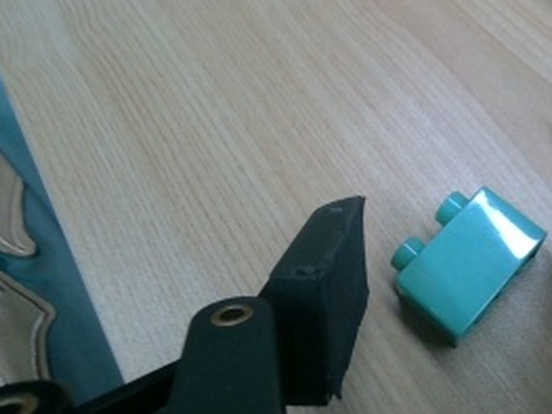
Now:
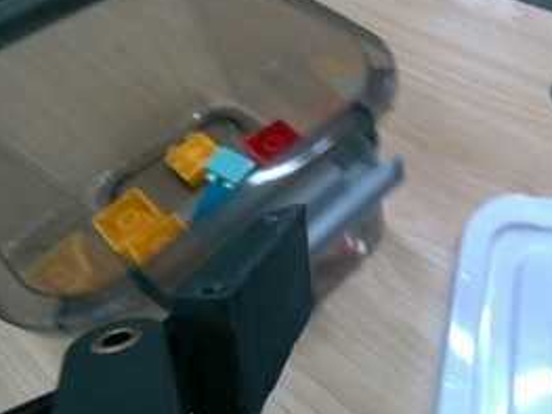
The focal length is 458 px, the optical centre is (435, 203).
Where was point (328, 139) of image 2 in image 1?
out of view
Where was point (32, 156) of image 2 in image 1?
out of view
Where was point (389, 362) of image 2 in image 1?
out of view
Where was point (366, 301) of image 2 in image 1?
out of view
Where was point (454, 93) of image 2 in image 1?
out of view
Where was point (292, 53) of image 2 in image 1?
out of view
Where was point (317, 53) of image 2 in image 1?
out of view
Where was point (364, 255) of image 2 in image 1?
out of view
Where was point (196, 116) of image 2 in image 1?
out of view
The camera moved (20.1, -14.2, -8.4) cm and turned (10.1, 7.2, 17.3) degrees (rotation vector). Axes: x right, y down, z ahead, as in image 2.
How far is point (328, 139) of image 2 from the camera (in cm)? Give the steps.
Same point in image 1: out of view, so can't triangulate
Depth by eye ≈ 17.0 cm
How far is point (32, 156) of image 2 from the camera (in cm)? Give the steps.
Same point in image 1: out of view, so can't triangulate
Depth by eye ≈ 28.8 cm
